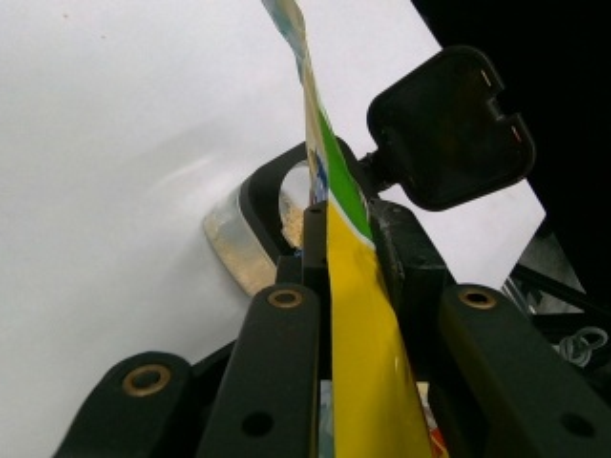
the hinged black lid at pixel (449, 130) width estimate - 7 cm
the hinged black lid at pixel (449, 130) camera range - 21 cm
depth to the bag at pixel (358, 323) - 8 cm
